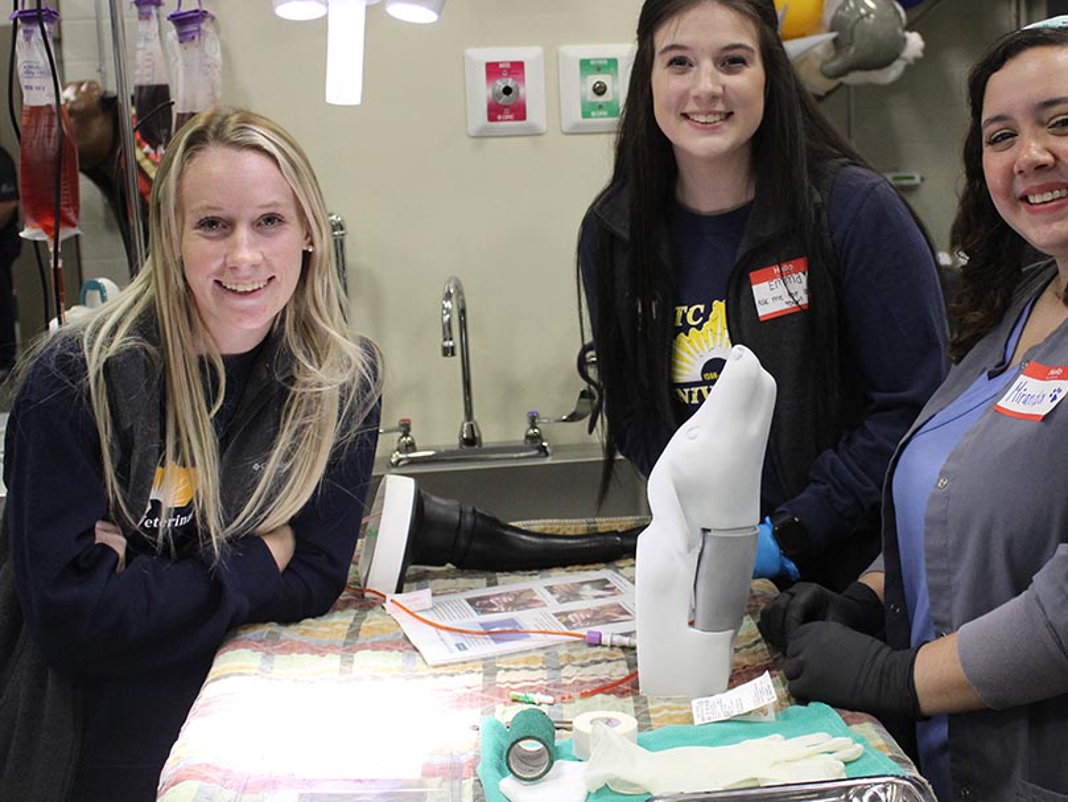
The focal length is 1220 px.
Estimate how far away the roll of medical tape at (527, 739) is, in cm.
115.5
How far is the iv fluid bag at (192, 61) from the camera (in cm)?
245.7
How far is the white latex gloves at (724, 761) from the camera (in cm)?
113.6
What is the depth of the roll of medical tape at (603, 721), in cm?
119.3
